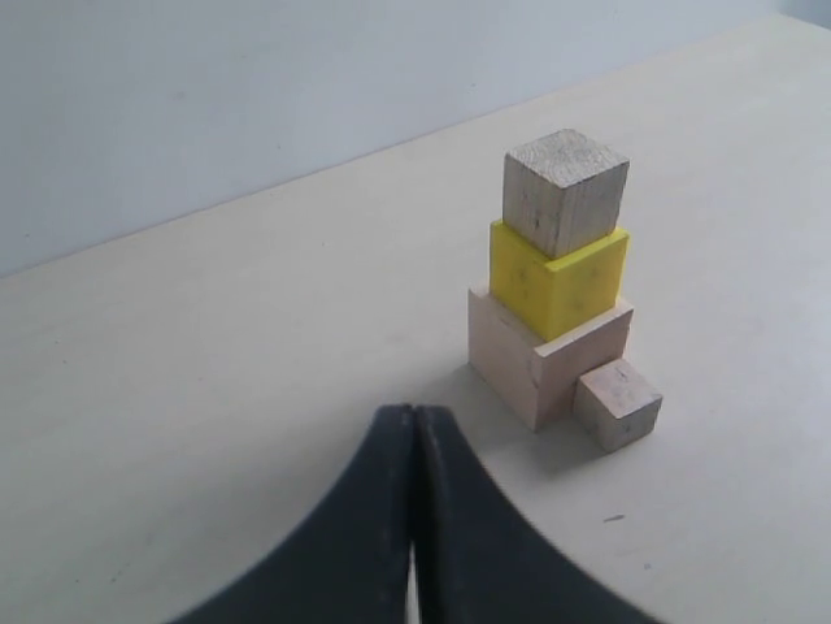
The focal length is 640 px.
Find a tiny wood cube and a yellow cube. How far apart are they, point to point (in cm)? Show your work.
Tiny wood cube: pixel (616, 403), depth ≈ 38.8 cm
Yellow cube: pixel (555, 295), depth ≈ 35.0 cm
Offset in the image plane ≈ 8.0 cm
Depth offset = 38.8 − 35.0 = 3.8 cm
Straight-line distance = √(offset in the image plane² + depth offset²) = √(8.0² + 3.8²) = 8.9 cm
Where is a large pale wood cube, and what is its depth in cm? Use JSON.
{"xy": [564, 185], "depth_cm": 31.4}
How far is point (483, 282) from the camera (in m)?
0.42
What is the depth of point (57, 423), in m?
0.44
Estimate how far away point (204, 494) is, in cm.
39.5
